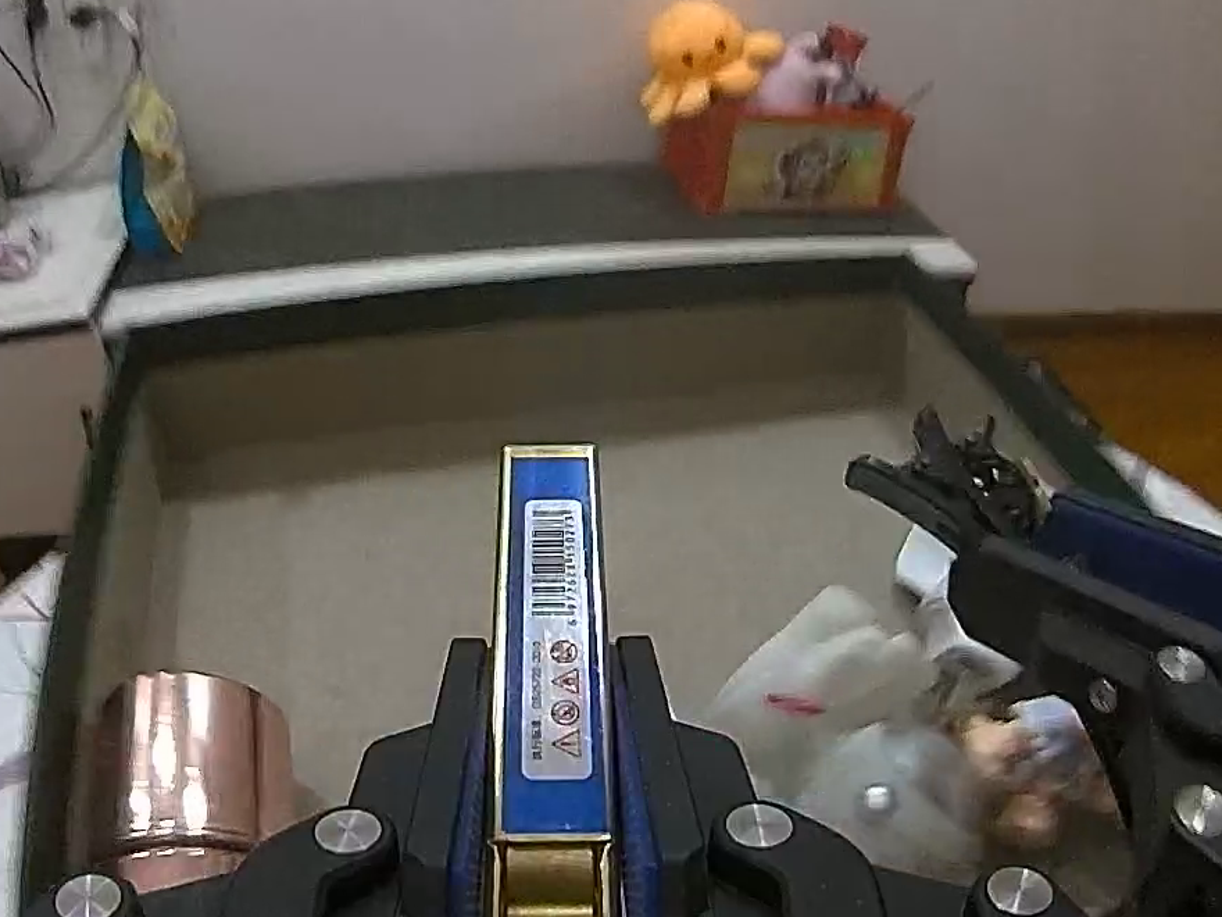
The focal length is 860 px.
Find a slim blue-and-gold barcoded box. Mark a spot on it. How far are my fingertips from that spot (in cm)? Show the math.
Where the fingertips would meet: pixel (537, 667), depth ≈ 13.1 cm
Slim blue-and-gold barcoded box: pixel (547, 912), depth ≈ 8.6 cm
Forward = object depth − fingertip depth = 8.6 − 13.1 = -4.5 cm
Right of the fingertips ≈ 0.1 cm
Down from the fingertips ≈ 1.8 cm
Total distance = √(forward² + right² + down²) = √((-4.5)² + 0.1² + 1.8²) = 4.8 cm
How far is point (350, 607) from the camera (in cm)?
23.2
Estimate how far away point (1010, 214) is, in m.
1.47
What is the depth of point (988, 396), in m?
0.26
